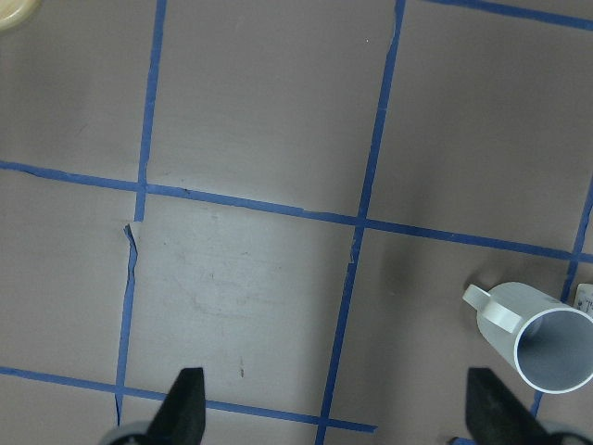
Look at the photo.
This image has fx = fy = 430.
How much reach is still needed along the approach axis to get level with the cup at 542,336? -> Estimated 0.297 m.
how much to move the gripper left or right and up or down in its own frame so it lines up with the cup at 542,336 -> Shift 0.249 m to the right and 0.098 m down.
